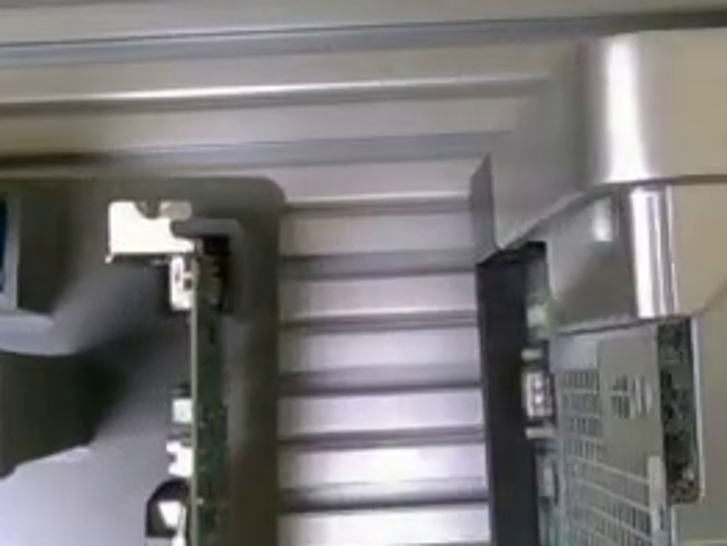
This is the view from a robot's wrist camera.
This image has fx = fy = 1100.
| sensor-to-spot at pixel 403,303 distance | 37.9 centimeters |
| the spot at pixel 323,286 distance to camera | 37.9 centimeters |
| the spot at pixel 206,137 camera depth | 38.4 centimeters |
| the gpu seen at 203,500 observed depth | 29.8 centimeters |
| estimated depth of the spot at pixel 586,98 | 22.2 centimeters |
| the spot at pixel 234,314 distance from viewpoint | 33.6 centimeters |
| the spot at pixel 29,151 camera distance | 38.1 centimeters |
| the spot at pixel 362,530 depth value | 37.2 centimeters |
